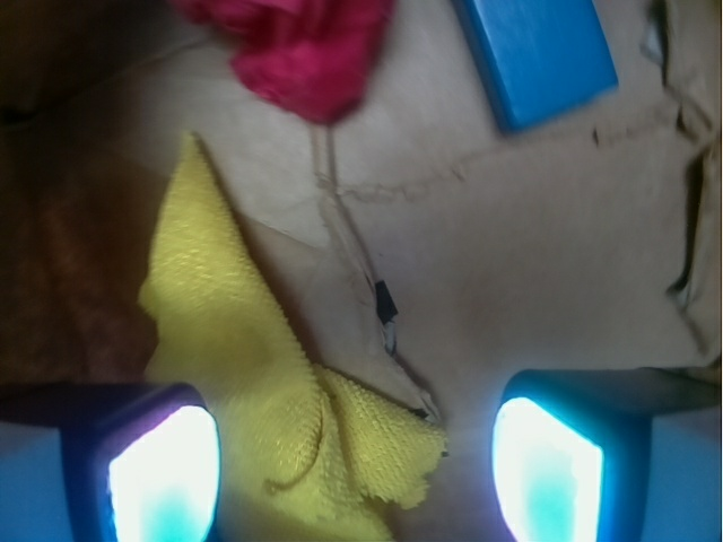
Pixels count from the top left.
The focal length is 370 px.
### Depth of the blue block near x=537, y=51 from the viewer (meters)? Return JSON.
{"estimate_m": 0.089}

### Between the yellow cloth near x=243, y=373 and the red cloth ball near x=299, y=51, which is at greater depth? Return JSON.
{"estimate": "yellow cloth"}

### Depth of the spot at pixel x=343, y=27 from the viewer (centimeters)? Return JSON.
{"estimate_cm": 7.8}

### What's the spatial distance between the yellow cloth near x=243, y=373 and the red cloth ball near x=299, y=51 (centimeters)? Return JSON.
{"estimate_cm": 8.4}

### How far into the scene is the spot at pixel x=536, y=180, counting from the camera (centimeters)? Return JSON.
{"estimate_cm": 11.1}

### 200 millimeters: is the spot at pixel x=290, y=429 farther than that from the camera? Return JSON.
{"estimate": false}

